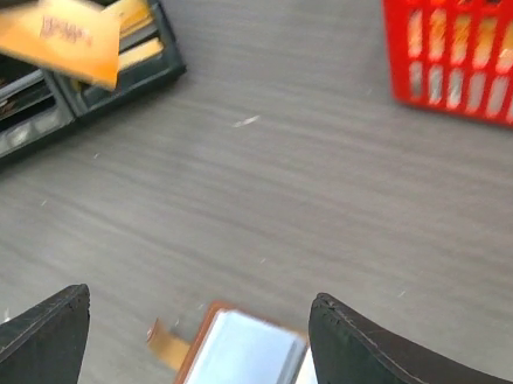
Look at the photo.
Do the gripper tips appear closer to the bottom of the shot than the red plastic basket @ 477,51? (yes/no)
yes
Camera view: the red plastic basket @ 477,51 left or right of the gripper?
right
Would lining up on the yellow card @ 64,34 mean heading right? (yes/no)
no
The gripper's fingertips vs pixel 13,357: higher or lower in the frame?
higher
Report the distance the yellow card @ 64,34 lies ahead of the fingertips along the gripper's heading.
about 196 millimetres
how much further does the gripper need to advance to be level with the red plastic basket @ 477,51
about 214 millimetres
